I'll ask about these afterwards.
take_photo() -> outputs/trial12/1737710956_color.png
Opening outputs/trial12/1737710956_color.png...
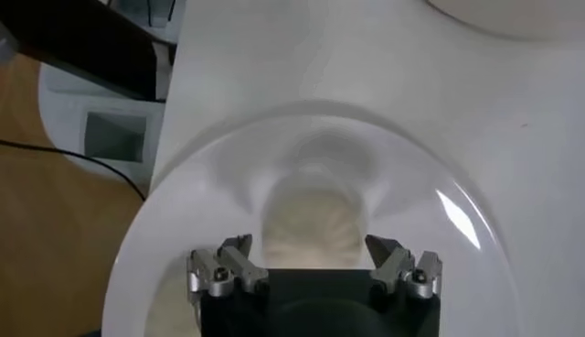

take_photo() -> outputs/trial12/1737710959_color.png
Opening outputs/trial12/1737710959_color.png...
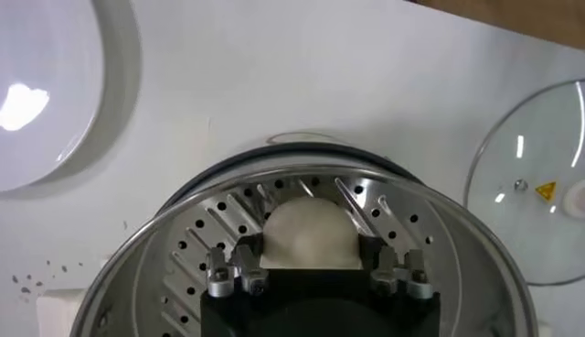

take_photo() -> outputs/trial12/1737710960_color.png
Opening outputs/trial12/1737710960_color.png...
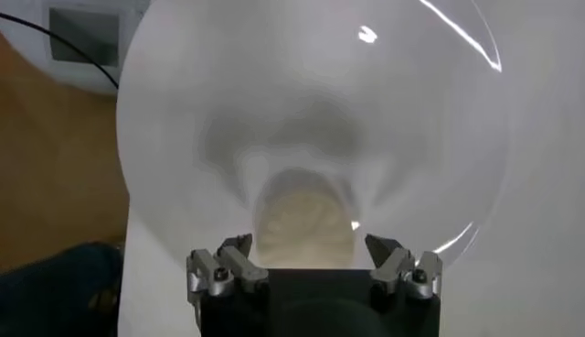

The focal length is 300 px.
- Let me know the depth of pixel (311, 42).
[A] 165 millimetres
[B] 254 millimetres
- B
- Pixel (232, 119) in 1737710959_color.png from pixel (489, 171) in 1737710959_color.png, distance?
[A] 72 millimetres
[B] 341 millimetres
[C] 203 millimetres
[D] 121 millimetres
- B
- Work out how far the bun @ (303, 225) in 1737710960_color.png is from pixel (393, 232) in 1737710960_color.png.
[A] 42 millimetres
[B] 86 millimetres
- B
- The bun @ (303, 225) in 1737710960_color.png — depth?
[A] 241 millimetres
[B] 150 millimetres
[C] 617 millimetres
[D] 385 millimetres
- A
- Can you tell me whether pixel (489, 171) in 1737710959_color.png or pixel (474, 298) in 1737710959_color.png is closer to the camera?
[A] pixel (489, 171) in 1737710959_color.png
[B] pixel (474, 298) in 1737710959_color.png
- B
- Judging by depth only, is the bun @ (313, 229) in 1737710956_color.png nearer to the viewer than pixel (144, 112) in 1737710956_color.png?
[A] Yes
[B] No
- A
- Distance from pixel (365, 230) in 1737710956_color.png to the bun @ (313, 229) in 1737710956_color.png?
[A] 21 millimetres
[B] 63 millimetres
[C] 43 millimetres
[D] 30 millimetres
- C
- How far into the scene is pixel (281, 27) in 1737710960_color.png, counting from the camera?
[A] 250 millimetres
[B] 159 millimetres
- A
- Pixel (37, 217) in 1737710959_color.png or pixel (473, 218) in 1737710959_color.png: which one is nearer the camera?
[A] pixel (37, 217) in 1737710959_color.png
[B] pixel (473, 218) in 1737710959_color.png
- B
